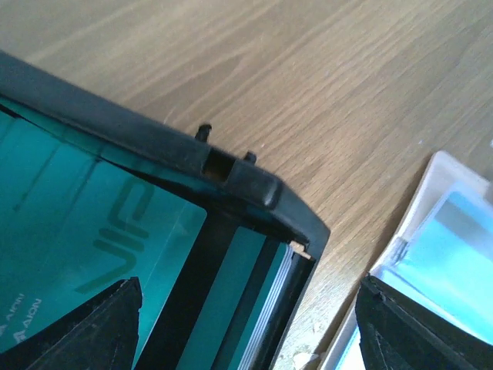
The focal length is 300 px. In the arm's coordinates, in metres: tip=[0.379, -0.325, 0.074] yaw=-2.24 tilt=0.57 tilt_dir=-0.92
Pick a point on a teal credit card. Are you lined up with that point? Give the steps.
Teal credit card: pixel (85, 225)
Where the gripper would land: (238, 281)
Error right in the picture: about -0.065 m
Error up in the picture: about 0.023 m
Picture right, in the arm's axes = (cos(yaw), sin(yaw)) = (cos(-2.24), sin(-2.24)) = (-0.620, -0.784)
Picture up, in the arm's axes = (-sin(yaw), cos(yaw)) = (0.784, -0.620)
Move = error right * picture right + error up * picture up = -0.065 * (-0.620, -0.784) + 0.023 * (0.784, -0.620) = (0.058, 0.037) m
New position = tip + move = (0.379, -0.325) + (0.058, 0.037) = (0.437, -0.288) m
Distance to move = sqrt(0.058^2 + 0.037^2) = 0.069 m
Lined up (within 0.02 m)? 0.069 >= 0.02, so no
